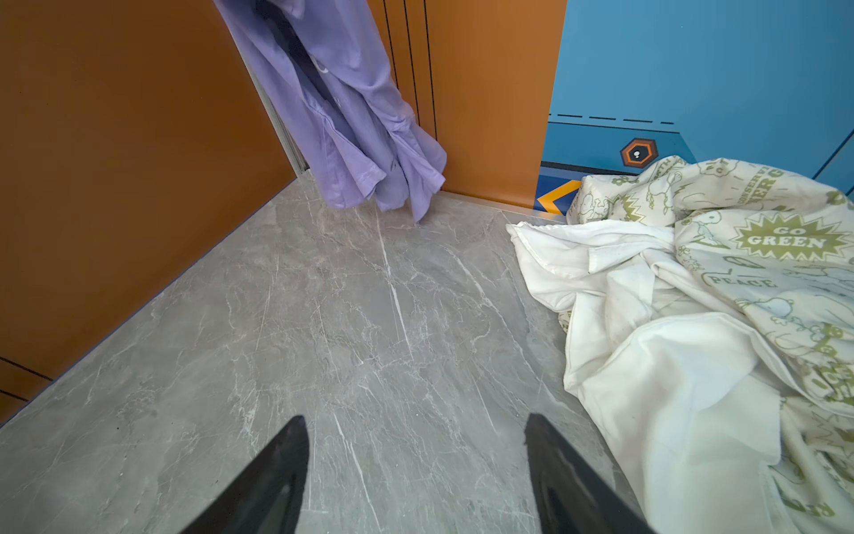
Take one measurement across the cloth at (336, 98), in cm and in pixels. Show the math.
True size ≈ 14.4 cm
Opposite edges: (287, 125), (390, 71)
Apparent size = √((390 − 287)² + (125 − 71)²) = 116 px
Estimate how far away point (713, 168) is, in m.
0.350
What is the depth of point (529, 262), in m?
0.460
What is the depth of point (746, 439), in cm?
23.7
